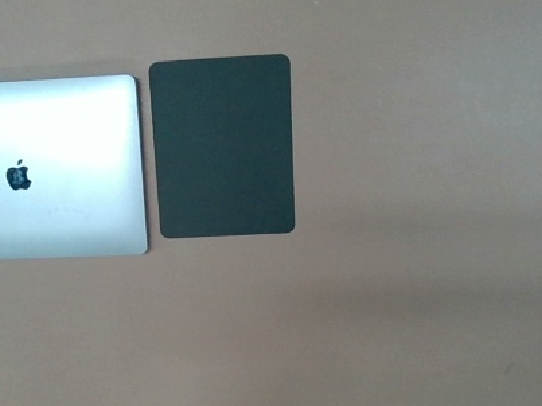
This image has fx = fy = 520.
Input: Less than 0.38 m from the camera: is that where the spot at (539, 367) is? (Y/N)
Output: N
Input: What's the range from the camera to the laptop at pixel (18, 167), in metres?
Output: 0.607 m
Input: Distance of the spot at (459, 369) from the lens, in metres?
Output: 0.670 m
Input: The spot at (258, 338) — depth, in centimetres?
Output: 65.1 cm
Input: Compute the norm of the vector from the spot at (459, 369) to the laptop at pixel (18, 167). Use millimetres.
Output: 604 mm
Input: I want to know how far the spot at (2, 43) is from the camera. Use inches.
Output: 23.5 in
